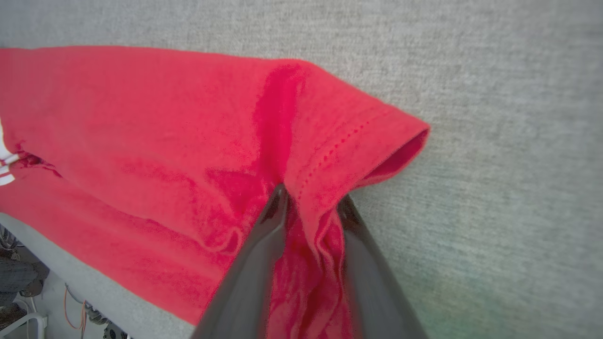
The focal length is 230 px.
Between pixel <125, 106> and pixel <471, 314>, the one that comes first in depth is pixel <471, 314>.
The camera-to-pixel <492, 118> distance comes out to 7.0 cm.
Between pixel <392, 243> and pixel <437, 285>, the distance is 2.1 cm.
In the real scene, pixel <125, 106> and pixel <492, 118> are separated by 17.3 cm, point to point.
